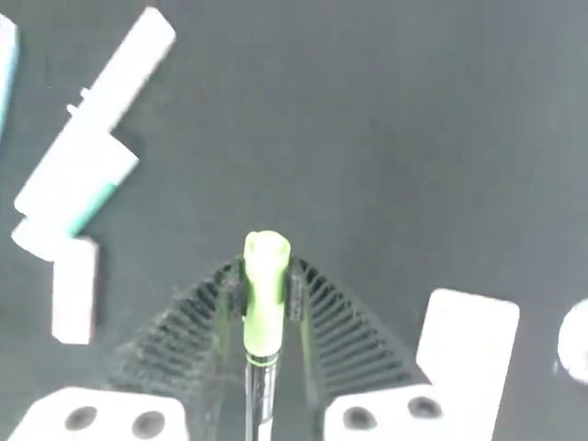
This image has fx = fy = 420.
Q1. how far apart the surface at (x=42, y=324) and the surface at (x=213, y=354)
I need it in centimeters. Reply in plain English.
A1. A string stretched from the surface at (x=42, y=324) to the surface at (x=213, y=354) would measure 22.2 cm.

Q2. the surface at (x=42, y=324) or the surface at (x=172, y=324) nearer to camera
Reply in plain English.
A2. In the comparison between the surface at (x=42, y=324) and the surface at (x=172, y=324), the closer to the camera is the surface at (x=172, y=324).

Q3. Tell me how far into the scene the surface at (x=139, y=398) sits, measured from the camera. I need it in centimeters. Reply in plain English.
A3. Along the camera's viewing axis, the surface at (x=139, y=398) is 7.7 cm out.

